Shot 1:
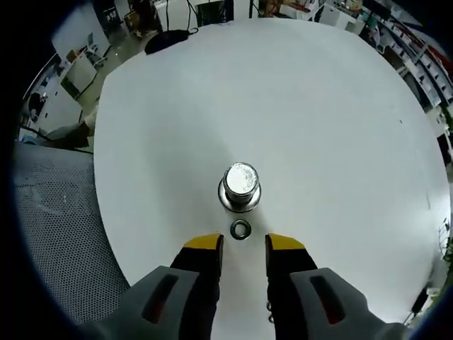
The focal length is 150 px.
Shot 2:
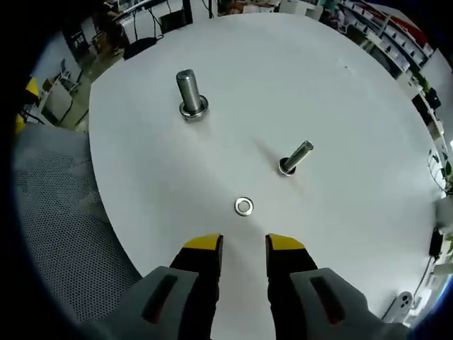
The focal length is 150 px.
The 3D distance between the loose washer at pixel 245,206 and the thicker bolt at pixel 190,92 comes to 0.131 metres.
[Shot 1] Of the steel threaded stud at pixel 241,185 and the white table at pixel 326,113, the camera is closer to the steel threaded stud.
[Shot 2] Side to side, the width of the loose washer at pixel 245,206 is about 0.019 metres.
